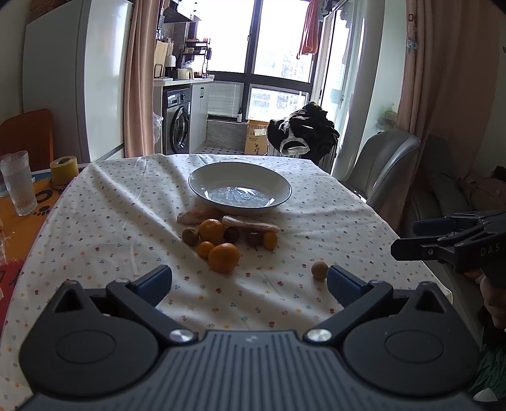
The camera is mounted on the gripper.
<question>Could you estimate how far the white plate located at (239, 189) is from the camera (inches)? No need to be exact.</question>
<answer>20</answer>
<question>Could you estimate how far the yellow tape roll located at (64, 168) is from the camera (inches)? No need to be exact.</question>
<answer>17</answer>
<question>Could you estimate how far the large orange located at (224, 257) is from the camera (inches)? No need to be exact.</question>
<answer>12</answer>
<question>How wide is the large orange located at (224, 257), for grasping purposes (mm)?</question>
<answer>41</answer>
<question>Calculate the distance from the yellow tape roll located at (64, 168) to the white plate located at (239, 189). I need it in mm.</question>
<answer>449</answer>
